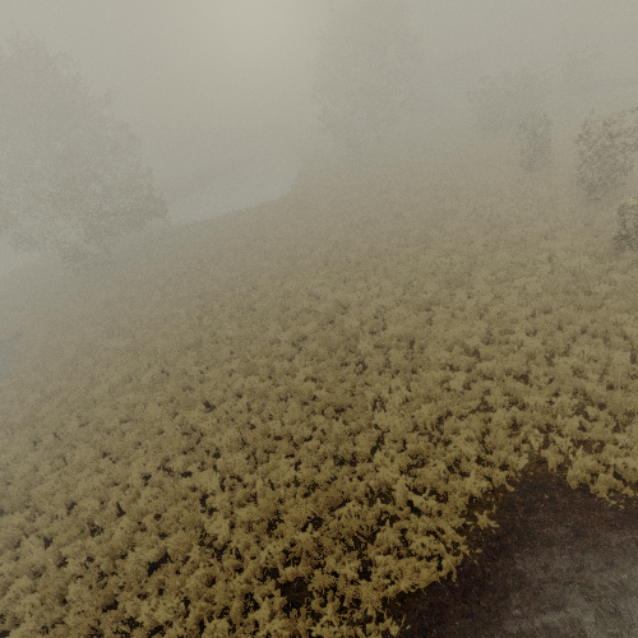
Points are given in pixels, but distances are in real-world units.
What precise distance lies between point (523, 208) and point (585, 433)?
14.5 meters

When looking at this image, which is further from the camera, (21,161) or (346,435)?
(21,161)

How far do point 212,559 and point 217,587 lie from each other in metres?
1.09

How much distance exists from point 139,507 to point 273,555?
15.8ft

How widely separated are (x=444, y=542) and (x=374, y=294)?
11.3 meters

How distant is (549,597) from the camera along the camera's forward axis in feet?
24.2

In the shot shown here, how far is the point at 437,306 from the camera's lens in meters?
15.5

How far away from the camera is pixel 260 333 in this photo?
1852 centimetres

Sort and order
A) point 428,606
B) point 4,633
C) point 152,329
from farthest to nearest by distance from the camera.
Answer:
1. point 152,329
2. point 4,633
3. point 428,606

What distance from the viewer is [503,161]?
28636 mm

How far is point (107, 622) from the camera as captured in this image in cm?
915

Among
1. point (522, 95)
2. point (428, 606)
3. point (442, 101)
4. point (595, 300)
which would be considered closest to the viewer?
point (428, 606)

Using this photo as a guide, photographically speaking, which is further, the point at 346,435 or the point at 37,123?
the point at 37,123

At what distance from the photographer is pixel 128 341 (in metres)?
21.4

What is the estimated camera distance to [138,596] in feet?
31.9

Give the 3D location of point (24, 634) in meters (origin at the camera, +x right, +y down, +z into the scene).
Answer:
(-6.71, 7.22, 9.33)

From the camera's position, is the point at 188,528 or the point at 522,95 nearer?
the point at 188,528
